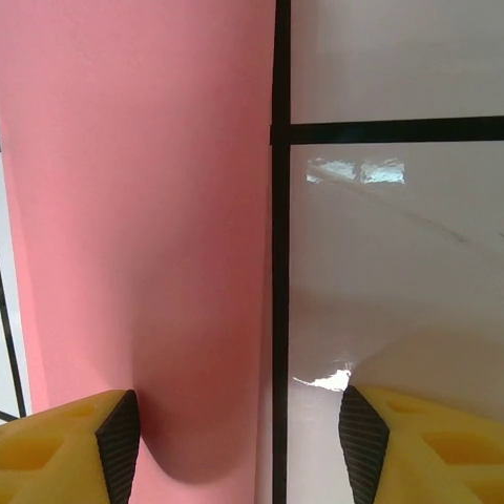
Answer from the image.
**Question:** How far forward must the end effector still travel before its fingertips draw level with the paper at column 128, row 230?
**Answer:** 27 millimetres.

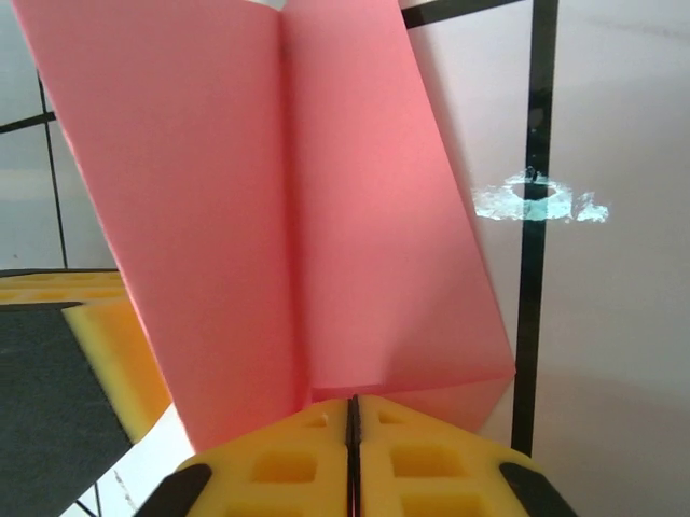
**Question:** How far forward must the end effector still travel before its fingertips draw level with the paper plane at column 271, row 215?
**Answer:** 29 millimetres.

